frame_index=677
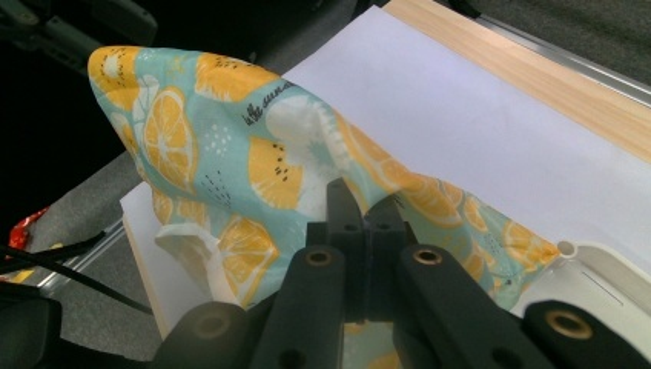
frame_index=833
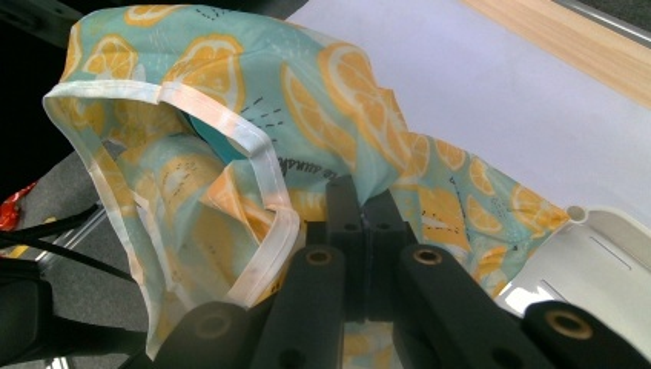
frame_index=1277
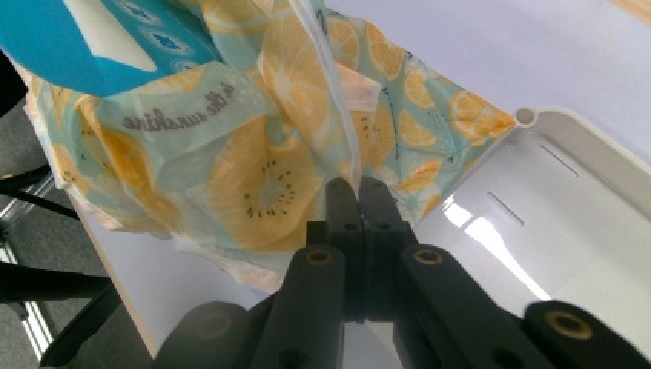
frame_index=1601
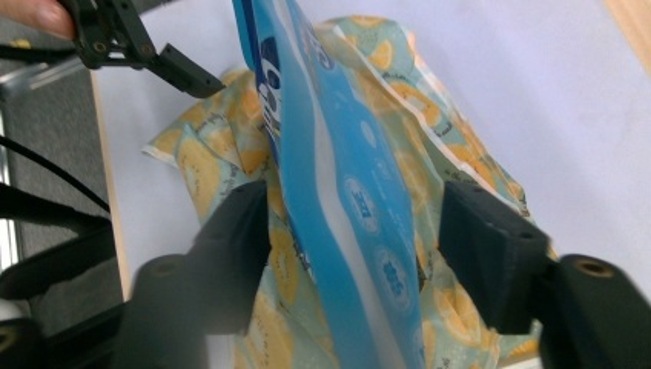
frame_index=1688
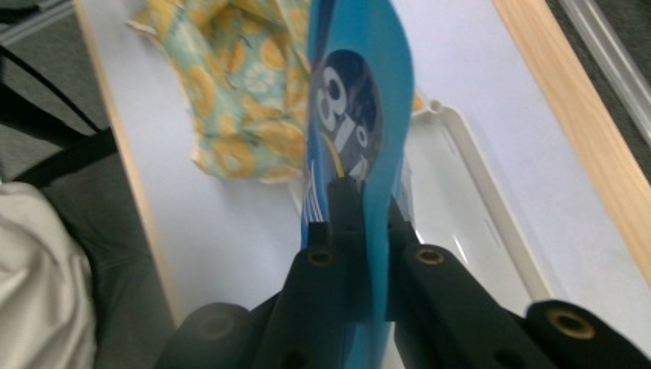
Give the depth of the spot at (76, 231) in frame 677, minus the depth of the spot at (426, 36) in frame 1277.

44.9 inches.

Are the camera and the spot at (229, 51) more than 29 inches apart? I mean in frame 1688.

No.

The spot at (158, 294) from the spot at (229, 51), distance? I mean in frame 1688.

14.4 inches.

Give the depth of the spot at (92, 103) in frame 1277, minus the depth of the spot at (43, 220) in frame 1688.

-15.2 inches.

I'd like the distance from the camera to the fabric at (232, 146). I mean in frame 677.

6.2 inches.

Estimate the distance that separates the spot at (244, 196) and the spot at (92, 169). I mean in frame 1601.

49.9 inches.

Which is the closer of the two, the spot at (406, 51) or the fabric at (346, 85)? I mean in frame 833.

The fabric at (346, 85).

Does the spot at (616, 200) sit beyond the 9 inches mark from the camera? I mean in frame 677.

Yes.

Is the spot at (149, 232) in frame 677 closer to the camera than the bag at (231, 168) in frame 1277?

No.

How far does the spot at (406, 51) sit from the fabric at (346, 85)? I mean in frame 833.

12.4 inches.

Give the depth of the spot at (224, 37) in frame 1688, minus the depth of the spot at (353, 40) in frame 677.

-3.9 inches.

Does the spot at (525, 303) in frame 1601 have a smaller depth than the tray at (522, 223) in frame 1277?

Yes.

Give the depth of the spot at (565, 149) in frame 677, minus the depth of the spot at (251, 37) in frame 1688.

-2.8 inches.

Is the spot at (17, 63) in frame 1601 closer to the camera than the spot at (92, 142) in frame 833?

No.

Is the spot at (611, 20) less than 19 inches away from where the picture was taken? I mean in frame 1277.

Yes.

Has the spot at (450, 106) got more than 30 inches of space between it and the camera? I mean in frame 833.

No.

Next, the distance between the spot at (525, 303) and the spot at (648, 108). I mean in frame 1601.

12.9 inches.

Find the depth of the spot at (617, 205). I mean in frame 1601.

10.7 inches.

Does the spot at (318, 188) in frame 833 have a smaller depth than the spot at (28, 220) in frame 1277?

Yes.

